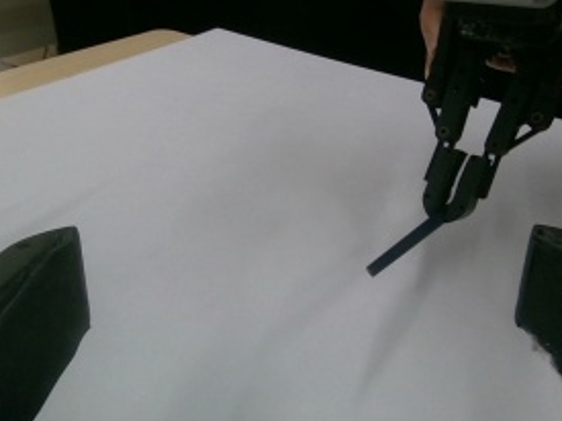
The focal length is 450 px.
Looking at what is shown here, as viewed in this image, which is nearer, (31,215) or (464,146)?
(31,215)

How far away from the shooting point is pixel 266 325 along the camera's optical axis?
227 mm

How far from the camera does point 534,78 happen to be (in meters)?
0.223

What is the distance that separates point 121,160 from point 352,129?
222 millimetres

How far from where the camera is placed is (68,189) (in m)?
0.291

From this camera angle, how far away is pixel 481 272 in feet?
0.952

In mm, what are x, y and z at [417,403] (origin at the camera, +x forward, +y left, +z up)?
(206, -63, -89)

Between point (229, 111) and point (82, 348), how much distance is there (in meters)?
0.285

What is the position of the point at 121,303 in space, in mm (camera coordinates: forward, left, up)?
(223, 82, -48)

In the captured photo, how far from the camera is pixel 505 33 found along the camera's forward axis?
21.9 centimetres

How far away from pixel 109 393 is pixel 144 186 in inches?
6.24

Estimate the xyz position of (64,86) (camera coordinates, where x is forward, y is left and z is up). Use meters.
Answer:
(0.423, 0.213, 0.122)

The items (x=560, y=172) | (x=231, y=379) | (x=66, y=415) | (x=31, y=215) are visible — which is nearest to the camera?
(x=66, y=415)

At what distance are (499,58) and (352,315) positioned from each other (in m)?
0.159

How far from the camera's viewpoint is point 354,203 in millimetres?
333

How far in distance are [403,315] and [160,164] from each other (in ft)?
0.671

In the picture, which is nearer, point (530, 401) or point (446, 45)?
point (530, 401)

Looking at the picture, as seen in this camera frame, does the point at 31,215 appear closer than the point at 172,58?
Yes

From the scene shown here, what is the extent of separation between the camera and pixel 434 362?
0.741 ft

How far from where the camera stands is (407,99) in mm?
529

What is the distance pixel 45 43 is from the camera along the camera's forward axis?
1.734 metres

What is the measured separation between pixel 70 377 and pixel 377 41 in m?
1.211

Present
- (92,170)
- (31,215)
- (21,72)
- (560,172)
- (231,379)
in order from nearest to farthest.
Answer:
(231,379) < (31,215) < (92,170) < (560,172) < (21,72)
